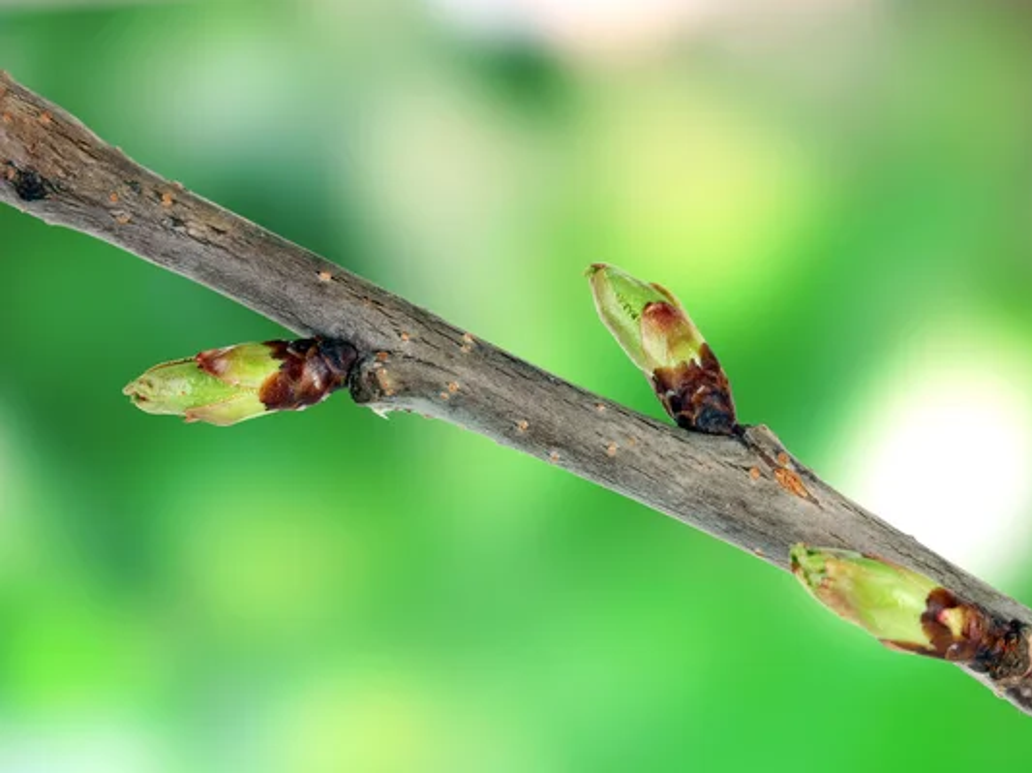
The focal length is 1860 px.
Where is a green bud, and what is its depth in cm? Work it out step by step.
Position in the image: (244, 380)
Opposite edges: (130, 398), (353, 363)
Apparent span = √((353 − 130)² + (398 − 363)²) = 226 px
Physical span ≈ 1.4 cm
Depth = focal length × physical span ÷ apparent span = 1860 × 1.4 ÷ 226 = 11.5 cm
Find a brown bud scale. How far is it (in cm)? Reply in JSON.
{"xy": [972, 638], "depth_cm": 10.9}
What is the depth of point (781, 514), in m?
0.116
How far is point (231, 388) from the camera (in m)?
0.112
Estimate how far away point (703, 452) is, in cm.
11.7
